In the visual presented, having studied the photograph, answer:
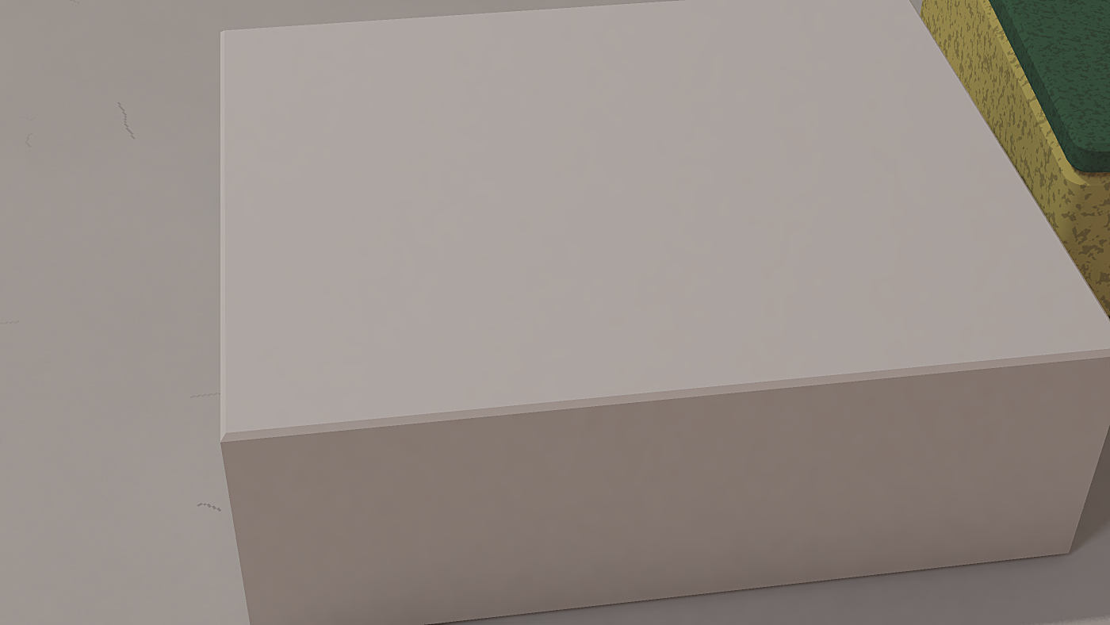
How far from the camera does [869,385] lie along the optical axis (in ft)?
0.75

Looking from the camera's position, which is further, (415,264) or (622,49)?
(622,49)

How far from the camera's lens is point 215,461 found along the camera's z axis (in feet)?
0.89

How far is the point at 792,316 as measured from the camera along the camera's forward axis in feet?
0.77

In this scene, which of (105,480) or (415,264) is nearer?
(415,264)

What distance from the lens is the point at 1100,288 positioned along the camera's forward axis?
296 millimetres

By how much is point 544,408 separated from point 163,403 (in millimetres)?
89

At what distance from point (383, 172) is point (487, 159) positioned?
1.7 centimetres

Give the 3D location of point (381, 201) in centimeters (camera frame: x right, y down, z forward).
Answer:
(-2.7, -1.7, 25.5)

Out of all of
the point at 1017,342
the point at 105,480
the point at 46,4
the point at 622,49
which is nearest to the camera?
the point at 1017,342

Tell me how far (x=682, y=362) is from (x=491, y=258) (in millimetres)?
35

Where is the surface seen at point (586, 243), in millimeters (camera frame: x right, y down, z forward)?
(5, -10, 248)

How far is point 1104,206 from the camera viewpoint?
28.4 cm

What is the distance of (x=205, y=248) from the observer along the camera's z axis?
1.032 feet

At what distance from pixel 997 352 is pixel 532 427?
0.07 metres

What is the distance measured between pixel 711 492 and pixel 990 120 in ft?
0.41

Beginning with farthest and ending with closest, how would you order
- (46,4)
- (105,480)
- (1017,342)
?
(46,4) > (105,480) > (1017,342)

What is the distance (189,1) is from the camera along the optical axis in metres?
0.39

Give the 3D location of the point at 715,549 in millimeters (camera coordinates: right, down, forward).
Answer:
(24, 35, 245)

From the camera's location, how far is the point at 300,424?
0.713ft

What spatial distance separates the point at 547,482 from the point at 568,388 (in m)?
0.01

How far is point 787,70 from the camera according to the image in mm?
285
